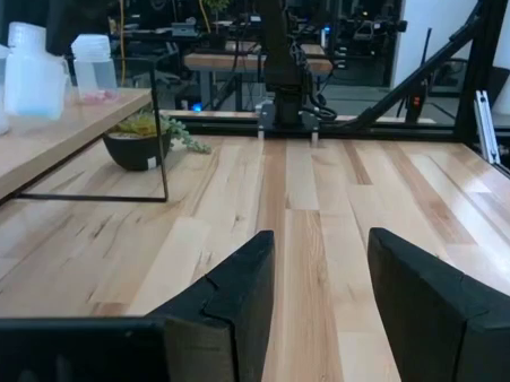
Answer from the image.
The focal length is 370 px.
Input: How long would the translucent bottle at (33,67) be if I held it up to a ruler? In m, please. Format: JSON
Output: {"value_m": 0.062}
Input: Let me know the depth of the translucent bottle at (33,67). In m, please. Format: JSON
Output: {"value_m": 0.250}
